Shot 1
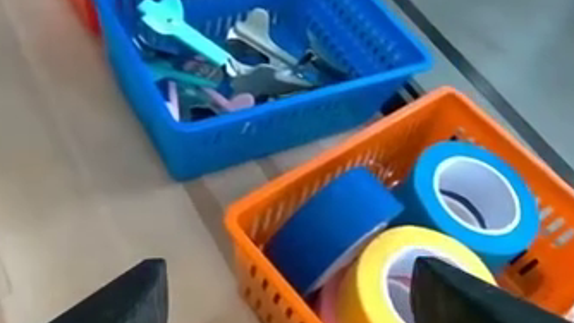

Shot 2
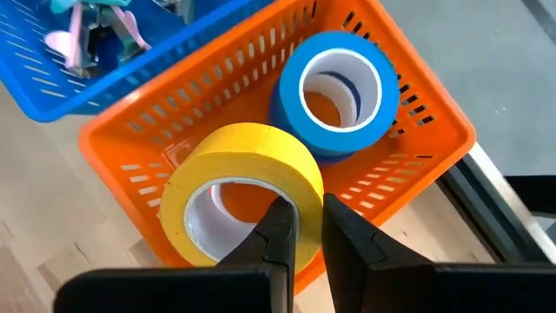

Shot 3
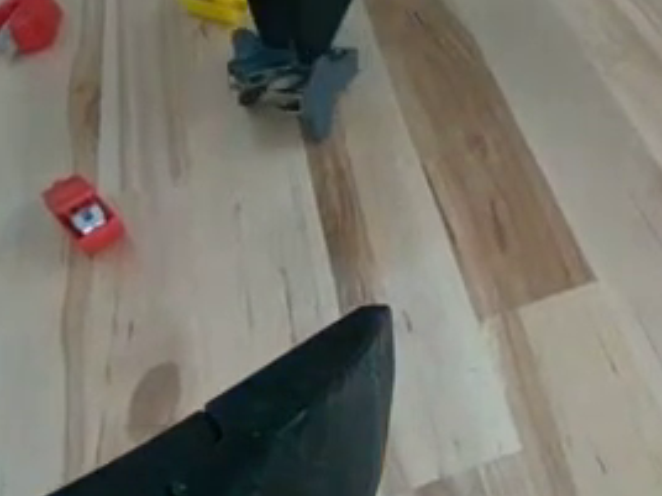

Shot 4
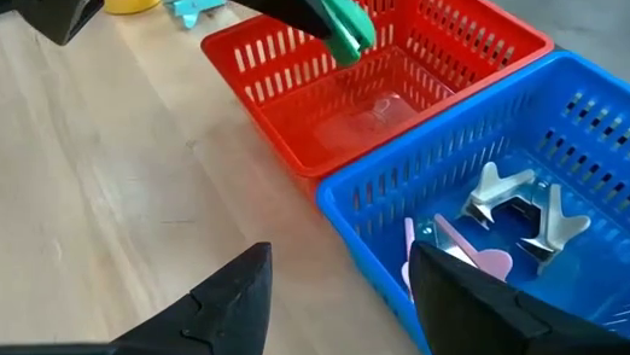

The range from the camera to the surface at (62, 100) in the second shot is 13.6 cm.
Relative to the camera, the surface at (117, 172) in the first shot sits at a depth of 27.4 cm.
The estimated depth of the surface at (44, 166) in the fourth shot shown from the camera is 23.8 cm.
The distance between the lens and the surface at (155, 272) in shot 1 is 9.7 cm.
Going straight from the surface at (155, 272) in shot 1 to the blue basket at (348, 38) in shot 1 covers 26.9 cm.
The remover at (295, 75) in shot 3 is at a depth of 34.8 cm.
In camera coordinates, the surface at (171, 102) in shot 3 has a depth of 39.6 cm.
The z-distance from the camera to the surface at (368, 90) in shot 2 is 14.8 cm.
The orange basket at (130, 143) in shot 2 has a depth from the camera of 14.3 cm.
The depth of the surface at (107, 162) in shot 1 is 27.7 cm.
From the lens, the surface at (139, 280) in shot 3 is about 32.8 cm away.
